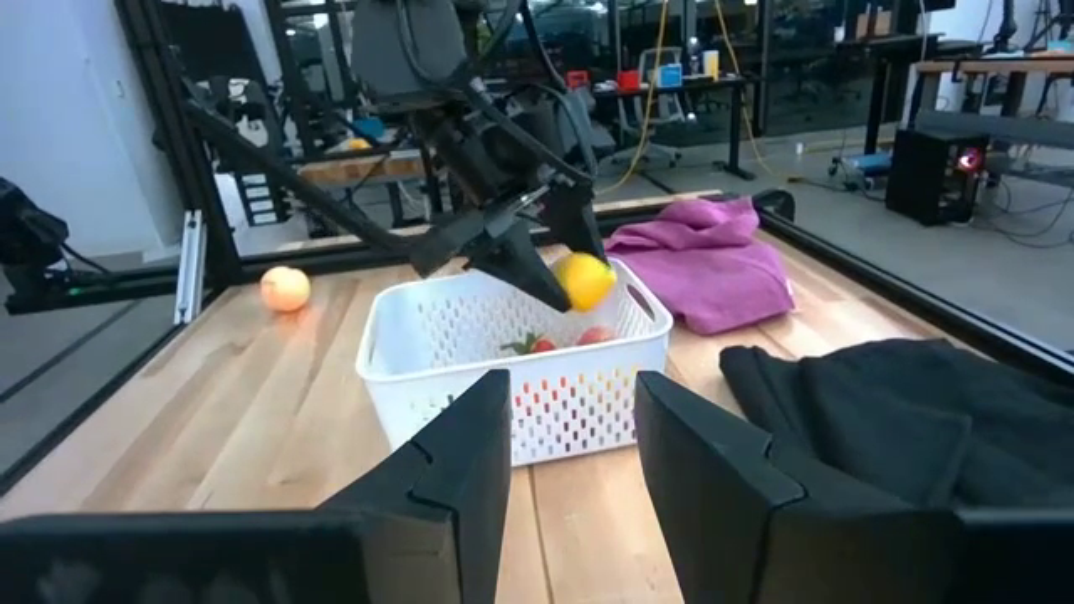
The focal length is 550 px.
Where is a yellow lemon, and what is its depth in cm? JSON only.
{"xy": [583, 274], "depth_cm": 38.7}
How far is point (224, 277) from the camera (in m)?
0.731
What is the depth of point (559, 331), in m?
0.466
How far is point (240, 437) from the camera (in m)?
0.415
